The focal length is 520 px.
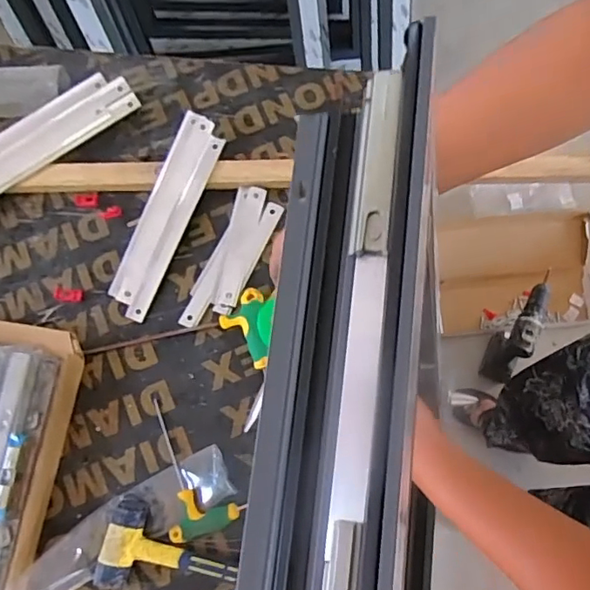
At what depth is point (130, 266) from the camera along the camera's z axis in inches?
23.64

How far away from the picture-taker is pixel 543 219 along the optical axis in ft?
4.527

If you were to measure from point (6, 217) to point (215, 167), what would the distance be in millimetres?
242

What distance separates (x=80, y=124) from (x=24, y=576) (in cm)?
47.5

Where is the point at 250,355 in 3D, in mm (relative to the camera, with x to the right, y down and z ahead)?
(-43, 67, 551)

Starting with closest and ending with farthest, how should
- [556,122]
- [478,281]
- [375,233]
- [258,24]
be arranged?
[375,233] < [556,122] < [478,281] < [258,24]

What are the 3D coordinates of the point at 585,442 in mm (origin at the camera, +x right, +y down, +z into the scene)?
(403, 204, 656)

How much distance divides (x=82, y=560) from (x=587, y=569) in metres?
0.440

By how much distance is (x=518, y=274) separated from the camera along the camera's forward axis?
4.602 feet

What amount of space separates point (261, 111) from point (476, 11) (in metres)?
1.723

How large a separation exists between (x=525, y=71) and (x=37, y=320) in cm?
52.6

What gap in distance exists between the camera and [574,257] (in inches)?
54.42

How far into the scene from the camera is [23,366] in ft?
1.811

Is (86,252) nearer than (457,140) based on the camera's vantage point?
No

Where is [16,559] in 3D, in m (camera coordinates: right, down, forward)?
(-0.257, 0.251, 0.491)

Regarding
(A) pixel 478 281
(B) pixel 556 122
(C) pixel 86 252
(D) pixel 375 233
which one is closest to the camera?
(D) pixel 375 233

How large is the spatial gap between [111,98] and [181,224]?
0.163 meters

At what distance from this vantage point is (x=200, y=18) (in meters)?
1.833

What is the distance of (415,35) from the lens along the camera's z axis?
0.726 feet

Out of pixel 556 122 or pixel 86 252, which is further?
pixel 86 252

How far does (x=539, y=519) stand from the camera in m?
0.321

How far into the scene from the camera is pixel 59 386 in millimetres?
560

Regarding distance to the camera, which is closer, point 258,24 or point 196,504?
point 196,504
